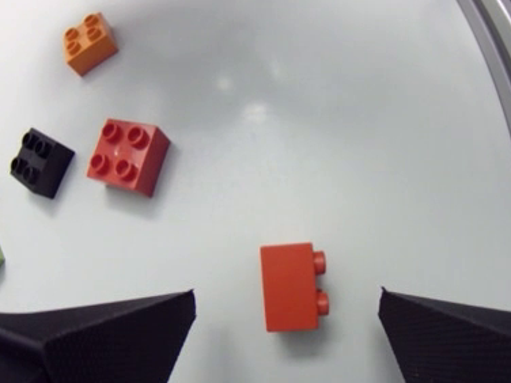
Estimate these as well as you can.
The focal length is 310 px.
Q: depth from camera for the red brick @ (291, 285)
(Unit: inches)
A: 4.2 inches or so.
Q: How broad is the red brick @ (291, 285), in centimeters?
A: Best guess: 2.0 centimeters.
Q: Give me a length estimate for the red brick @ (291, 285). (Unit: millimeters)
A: It comes to about 32 millimeters.
